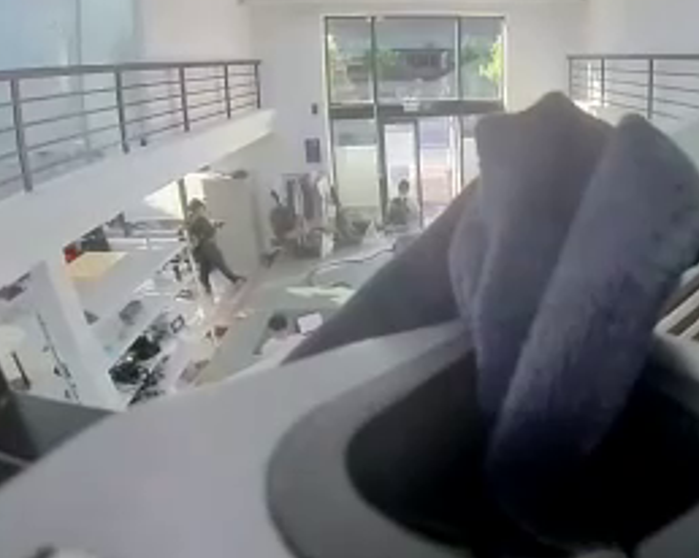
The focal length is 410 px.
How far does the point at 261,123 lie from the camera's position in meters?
6.304

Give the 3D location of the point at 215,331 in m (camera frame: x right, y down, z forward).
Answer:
(-1.712, 0.700, 5.841)

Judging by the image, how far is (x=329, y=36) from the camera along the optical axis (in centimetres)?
600.0

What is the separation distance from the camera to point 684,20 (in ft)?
7.882

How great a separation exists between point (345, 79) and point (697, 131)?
6.028m

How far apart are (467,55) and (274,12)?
3137 mm

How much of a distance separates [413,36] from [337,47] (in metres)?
1.228

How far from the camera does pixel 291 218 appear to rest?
728.4cm

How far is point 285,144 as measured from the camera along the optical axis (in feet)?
22.279

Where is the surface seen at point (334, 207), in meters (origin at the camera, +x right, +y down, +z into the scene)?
(-0.274, -1.176, 7.208)

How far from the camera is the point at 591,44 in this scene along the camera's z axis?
178.57 inches

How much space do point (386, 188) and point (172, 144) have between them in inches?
149.97

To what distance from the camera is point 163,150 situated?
4095 mm

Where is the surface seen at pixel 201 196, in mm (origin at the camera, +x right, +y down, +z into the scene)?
(-2478, -1244, 7231)

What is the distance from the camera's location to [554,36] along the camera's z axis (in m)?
5.235

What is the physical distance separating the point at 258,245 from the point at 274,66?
2.980 meters

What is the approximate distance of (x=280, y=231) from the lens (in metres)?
7.424
